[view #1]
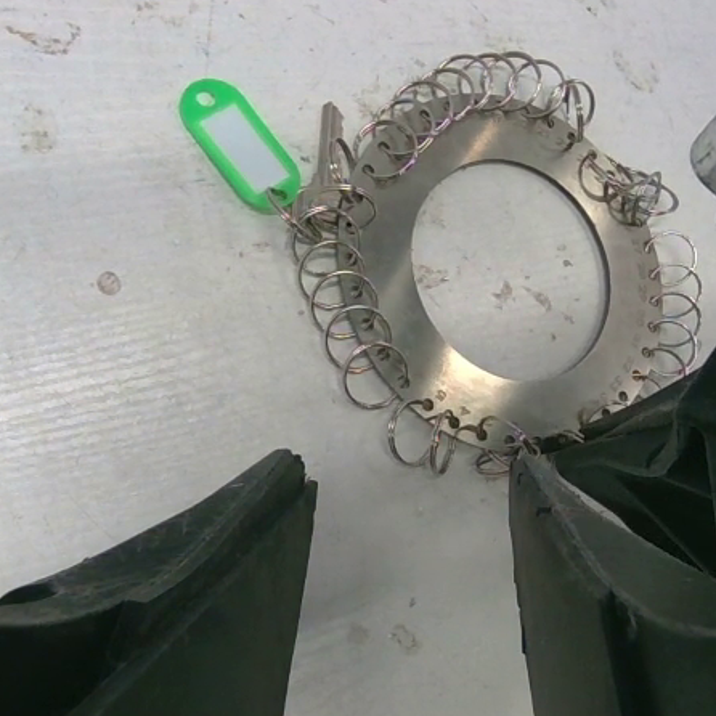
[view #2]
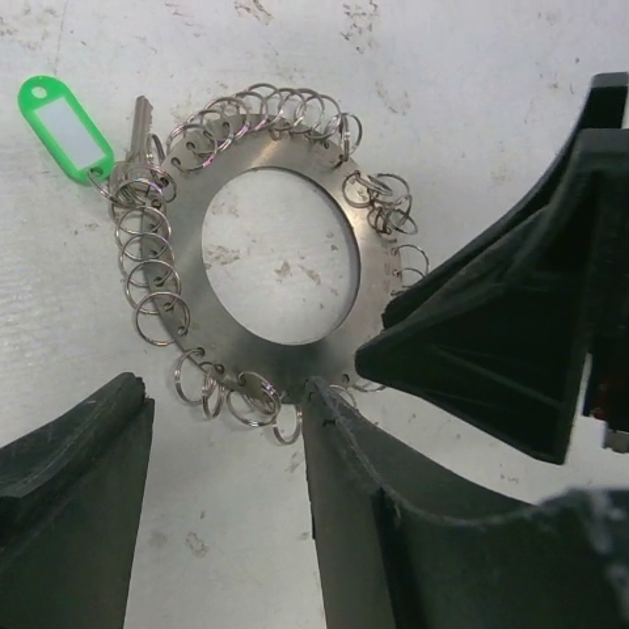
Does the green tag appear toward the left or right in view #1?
left
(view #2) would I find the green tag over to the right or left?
left
